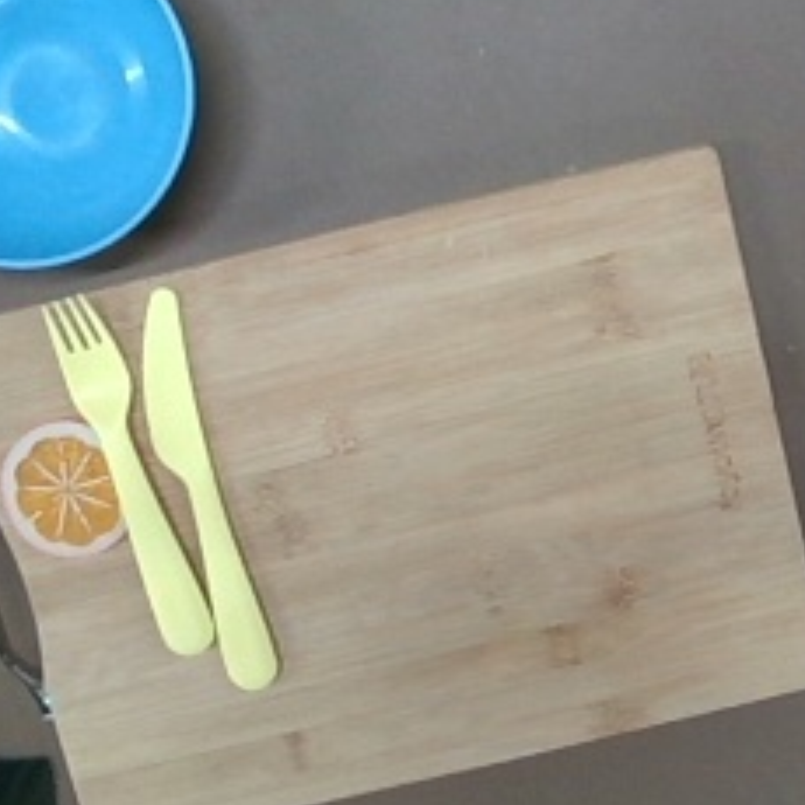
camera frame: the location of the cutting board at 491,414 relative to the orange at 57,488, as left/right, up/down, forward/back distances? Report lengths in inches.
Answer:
7.1 to the right, 1.2 up, 0.2 forward
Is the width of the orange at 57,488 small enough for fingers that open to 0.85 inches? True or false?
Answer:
False
